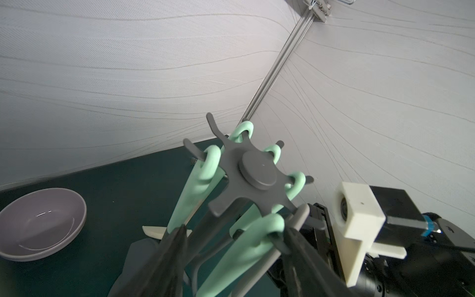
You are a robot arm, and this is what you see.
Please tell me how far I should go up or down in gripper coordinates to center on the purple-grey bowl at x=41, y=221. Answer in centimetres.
17.9 centimetres down
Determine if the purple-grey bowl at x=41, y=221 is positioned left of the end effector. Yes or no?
yes
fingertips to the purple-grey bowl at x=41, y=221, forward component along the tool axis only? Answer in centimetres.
15.8 centimetres
